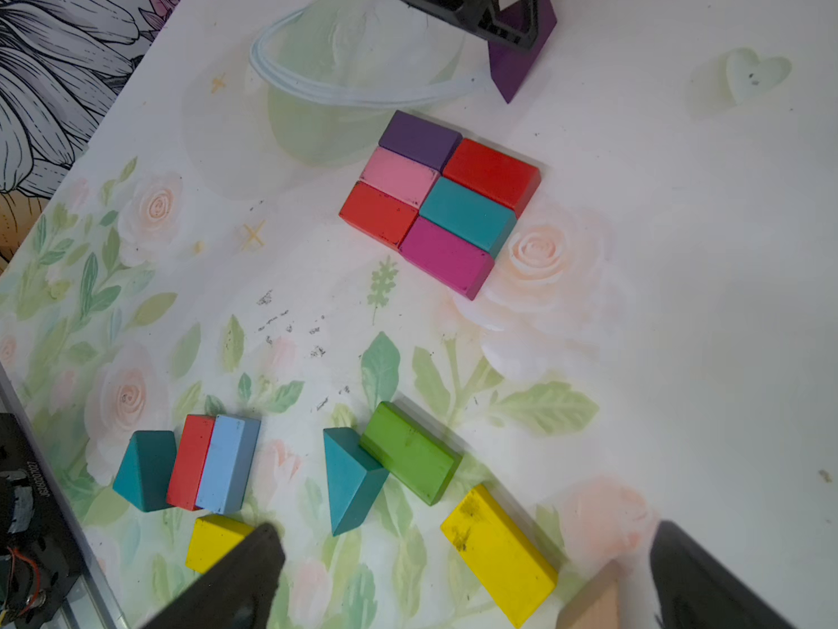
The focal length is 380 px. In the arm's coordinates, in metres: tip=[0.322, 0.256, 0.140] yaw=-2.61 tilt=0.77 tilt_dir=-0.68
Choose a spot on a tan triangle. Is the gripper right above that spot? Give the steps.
Tan triangle: pixel (588, 620)
Spot straight below the gripper: (540, 475)
Offset right in the image ≈ 0.023 m
Offset up in the image ≈ -0.053 m
Image right, in the arm's axes = (cos(yaw), sin(yaw)) = (cos(-2.61), sin(-2.61)) = (-0.862, -0.507)
Image up, in the arm's axes = (-sin(yaw), cos(yaw)) = (0.507, -0.862)
Move = offset right × image right + offset up × image up = 0.023 × (-0.862, -0.507) + (-0.053) × (0.507, -0.862) = (-0.047, 0.034) m
Goal = tip + move = (0.322, 0.256) + (-0.047, 0.034) = (0.275, 0.290) m
Length of the move = √((-0.047)² + 0.034²) = 0.058 m
Lined up (within 0.02 m)? 0.058 ≥ 0.02, so no
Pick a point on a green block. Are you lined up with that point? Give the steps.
Green block: pixel (412, 454)
Spot straight below the gripper: (540, 475)
Offset right in the image ≈ -0.072 m
Offset up in the image ≈ 0.009 m
Image right, in the arm's axes = (cos(yaw), sin(yaw)) = (cos(-2.61), sin(-2.61)) = (-0.862, -0.507)
Image up, in the arm's axes = (-sin(yaw), cos(yaw)) = (0.507, -0.862)
Move = offset right × image right + offset up × image up = -0.072 × (-0.862, -0.507) + 0.009 × (0.507, -0.862) = (0.067, 0.029) m
Goal = tip + move = (0.322, 0.256) + (0.067, 0.029) = (0.389, 0.285) m
Length of the move = √(0.067² + 0.029²) = 0.073 m
Lined up (within 0.02 m)? 0.073 ≥ 0.02, so no
